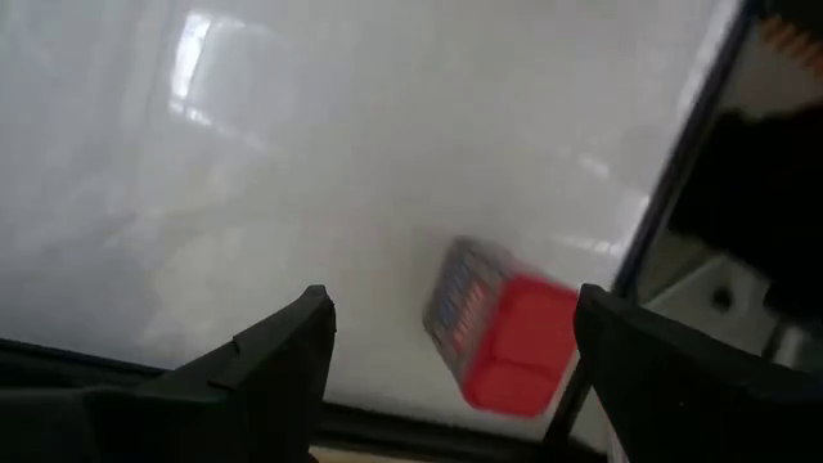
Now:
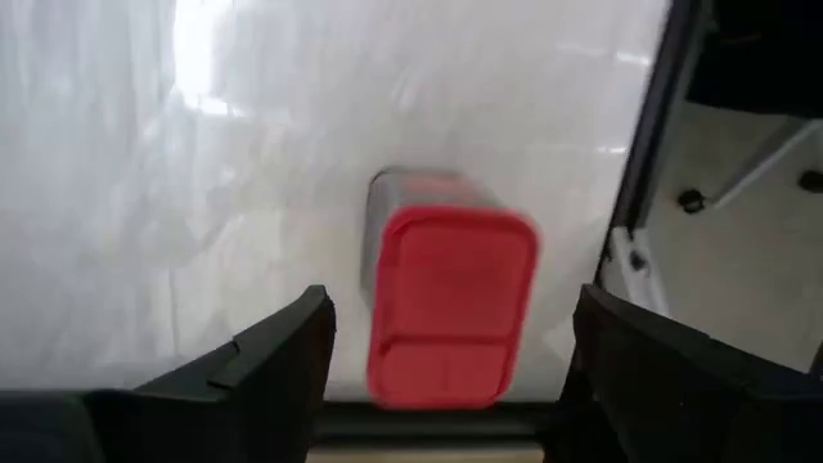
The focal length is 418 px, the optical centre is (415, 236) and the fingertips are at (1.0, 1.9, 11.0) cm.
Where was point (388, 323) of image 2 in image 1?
[493, 347]
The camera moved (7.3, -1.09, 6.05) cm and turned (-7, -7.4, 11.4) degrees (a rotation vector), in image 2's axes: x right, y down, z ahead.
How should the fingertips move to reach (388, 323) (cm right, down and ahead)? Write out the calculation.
In image 1: (493, 347)
Lens distortion: small
With the camera's turn undone = (493, 347) rotated by (7, 7.4, -11.4) degrees = (564, 274)
Disparity in x = 564 - 388 = 176 px
Pixels from centre = 564 - 415 = 149 px
Depth = (focal length * move right - pixels from centre * move ahead) / disparity = (418 * 7.3 - 149 * 6.05) / 176 = (3051.4 - 901.45) / 176 = 2149.95 / 176 = 12.2 cm
Right of the camera = (x - centre x) * depth / focal length = (388 - 415) * 12.2 / 418 = -0.8 cm
Down from the camera = (y - centre y) * depth / focal length = (323 - 236) * 12.2 / 418 = 2.5 cm
Offset = (right, down, depth) - fingertips = (-0.8, 2.5, 12.2) - (1.0, 1.9, 11.0) = (-1.8, 0.6, 1.2) cm
Between the fingers? maybe
